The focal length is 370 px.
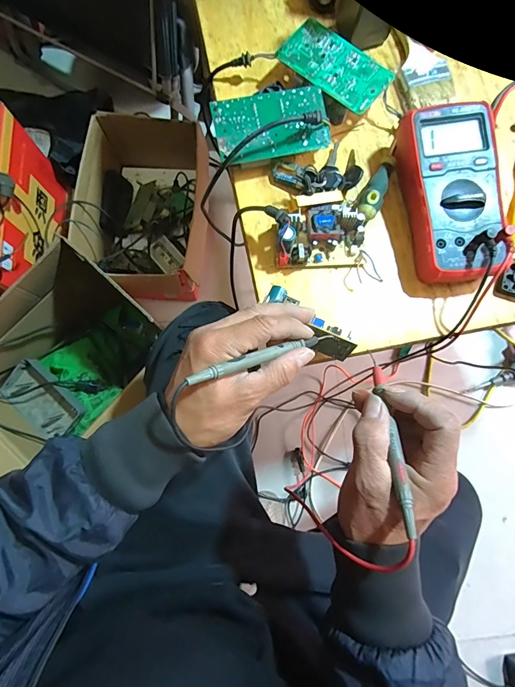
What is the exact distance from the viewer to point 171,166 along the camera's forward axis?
0.989 metres

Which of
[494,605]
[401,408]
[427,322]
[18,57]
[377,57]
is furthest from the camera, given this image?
[18,57]

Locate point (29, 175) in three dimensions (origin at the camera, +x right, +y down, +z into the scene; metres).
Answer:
(-0.516, -0.380, 0.830)

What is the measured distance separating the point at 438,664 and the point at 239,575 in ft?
0.765

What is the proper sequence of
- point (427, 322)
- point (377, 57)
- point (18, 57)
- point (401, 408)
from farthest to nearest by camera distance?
point (18, 57)
point (377, 57)
point (427, 322)
point (401, 408)

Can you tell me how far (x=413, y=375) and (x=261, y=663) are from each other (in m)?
0.741

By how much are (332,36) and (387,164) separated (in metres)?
0.161

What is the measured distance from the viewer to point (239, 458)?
44.7 centimetres

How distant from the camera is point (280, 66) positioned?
1.486 ft

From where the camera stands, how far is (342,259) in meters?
0.405

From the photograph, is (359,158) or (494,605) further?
(494,605)

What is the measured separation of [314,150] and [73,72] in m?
1.089

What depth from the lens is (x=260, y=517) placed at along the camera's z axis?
1.470 feet

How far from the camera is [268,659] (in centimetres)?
33.8

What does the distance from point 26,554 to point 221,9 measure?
2.039 feet

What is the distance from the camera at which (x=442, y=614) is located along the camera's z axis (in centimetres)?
48.5

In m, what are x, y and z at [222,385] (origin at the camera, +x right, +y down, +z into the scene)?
(-0.026, 0.031, 0.274)

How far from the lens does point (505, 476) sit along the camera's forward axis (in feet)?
2.965

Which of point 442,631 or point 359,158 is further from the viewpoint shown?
point 359,158

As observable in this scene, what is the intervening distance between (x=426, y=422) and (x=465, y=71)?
45.7cm

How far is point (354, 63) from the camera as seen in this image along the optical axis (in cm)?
41.4

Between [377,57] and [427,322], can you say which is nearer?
[427,322]

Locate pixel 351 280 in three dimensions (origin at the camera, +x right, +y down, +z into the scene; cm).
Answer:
(10.4, -7.0, 40.6)
